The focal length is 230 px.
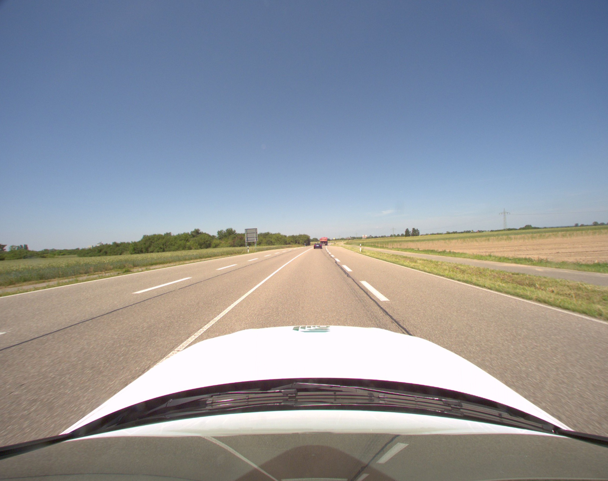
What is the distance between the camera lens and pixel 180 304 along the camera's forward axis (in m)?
5.79

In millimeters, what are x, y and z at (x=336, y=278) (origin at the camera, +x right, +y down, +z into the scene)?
(1187, 1609, 9533)

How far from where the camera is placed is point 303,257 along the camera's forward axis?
22525mm

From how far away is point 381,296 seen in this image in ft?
20.5

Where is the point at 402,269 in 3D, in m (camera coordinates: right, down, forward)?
(5.10, 1.62, 12.34)

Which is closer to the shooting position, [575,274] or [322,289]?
[322,289]

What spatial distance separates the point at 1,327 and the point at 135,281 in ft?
17.6

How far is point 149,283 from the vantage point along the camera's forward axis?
8.93 metres

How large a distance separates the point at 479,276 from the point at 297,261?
11.4 metres

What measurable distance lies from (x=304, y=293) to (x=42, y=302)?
7.08m

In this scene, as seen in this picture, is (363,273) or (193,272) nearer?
(363,273)

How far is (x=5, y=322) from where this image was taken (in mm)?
4569

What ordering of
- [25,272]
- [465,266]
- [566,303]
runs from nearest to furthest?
[566,303]
[465,266]
[25,272]

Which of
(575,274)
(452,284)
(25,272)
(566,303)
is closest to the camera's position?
(566,303)

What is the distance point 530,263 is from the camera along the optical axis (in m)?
12.5

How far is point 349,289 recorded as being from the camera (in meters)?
7.20

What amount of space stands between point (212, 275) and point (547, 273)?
1461cm

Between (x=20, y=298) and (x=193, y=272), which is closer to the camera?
(x=20, y=298)

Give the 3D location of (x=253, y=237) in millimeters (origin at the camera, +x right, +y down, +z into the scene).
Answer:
(-9998, -313, 41285)

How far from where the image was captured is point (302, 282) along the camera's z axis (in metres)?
8.48

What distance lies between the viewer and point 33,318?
4747mm

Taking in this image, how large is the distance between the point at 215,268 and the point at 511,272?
1496cm

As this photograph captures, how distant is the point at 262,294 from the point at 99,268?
22.5 meters
